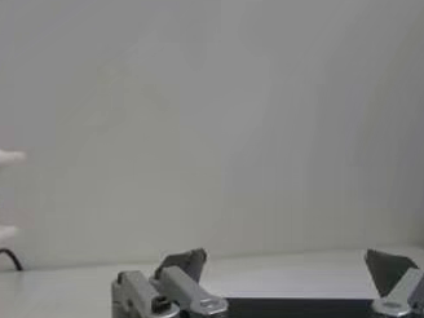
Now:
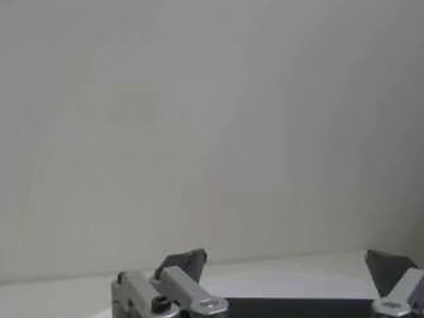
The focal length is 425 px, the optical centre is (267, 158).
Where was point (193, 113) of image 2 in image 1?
[237, 107]
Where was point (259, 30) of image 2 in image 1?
[304, 24]
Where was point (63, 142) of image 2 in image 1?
[112, 135]
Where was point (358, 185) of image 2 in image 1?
[403, 182]
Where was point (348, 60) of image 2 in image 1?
[395, 54]
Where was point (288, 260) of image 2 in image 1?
[330, 256]
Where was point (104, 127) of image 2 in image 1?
[150, 121]
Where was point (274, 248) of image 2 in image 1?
[316, 244]
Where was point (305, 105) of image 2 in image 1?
[350, 100]
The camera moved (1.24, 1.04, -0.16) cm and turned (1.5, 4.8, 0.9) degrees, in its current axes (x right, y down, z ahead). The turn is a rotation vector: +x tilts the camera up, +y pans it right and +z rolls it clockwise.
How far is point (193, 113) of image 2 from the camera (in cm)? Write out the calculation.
Same point in image 1: (237, 107)
Lens distortion: small
Corrected for the turn = (237, 107) rotated by (-1.5, -4.8, -0.9) degrees = (200, 119)
Parallax in x = 200 - 193 = 7 px, too small to triangulate
Estimated depth ≈ 65.9 cm
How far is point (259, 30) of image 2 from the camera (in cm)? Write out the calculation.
Same point in image 1: (304, 24)
Lens distortion: small
Corrected for the turn = (304, 24) rotated by (-1.5, -4.8, -0.9) degrees = (266, 36)
Parallax in x = 266 - 259 = 7 px, too small to triangulate
Estimated depth ≈ 66.7 cm
